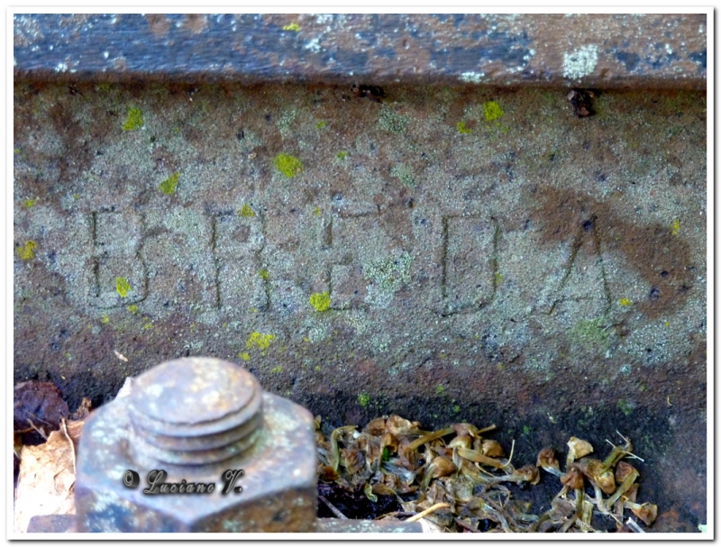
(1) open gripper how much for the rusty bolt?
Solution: It's about 37 mm across.
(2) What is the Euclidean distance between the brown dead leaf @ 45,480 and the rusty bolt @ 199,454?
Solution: Roughly 88 mm.
